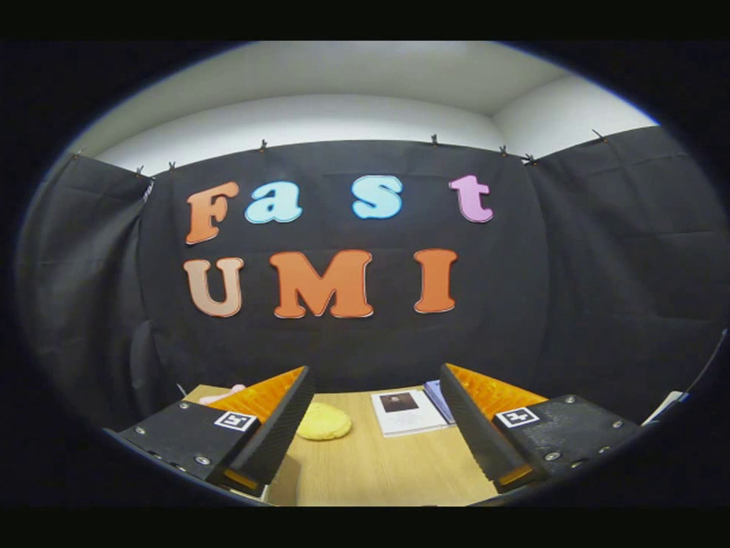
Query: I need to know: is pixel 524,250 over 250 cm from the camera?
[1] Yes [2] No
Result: 2
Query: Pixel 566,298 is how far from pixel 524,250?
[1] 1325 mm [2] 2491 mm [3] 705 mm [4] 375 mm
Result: 4
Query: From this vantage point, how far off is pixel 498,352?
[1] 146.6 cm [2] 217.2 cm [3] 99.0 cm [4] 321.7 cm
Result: 3
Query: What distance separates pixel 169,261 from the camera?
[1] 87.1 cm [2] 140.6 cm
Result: 1
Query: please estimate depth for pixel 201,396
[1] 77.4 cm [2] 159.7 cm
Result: 1
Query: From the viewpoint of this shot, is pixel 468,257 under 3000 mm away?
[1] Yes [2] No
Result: 1
